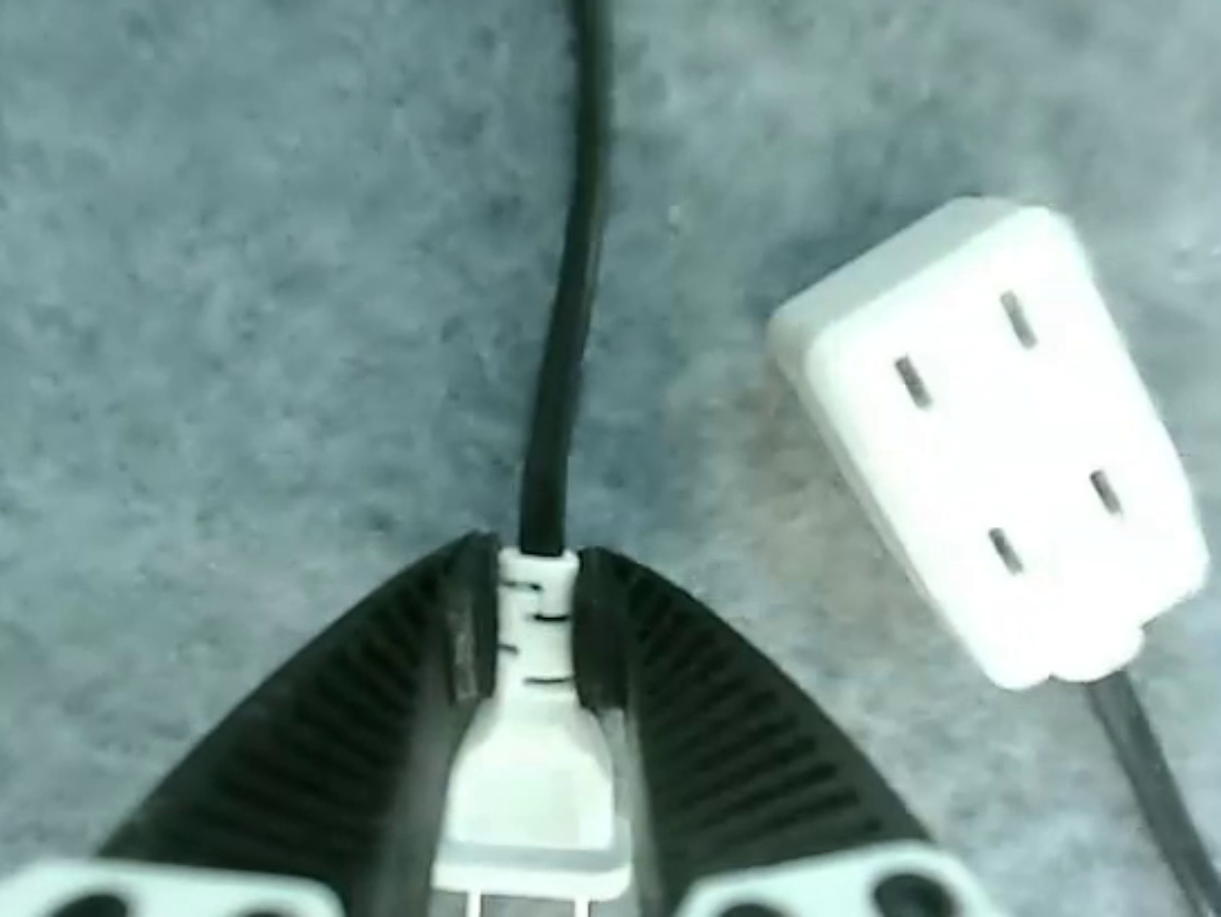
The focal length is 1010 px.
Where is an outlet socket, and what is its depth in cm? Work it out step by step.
Pixel: (985, 441)
Opposite edges: (877, 527), (1137, 374)
Apparent size = √((1137 − 877)² + (527 − 374)²) = 302 px
Physical size ≈ 3.9 cm
Distance = focal length × physical size ÷ apparent size = 1010 × 3.9 ÷ 302 = 13.0 cm
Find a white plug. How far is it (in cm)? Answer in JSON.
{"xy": [528, 766], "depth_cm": 12.0}
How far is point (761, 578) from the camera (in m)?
0.155
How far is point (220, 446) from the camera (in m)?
0.149
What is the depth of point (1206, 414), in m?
0.151
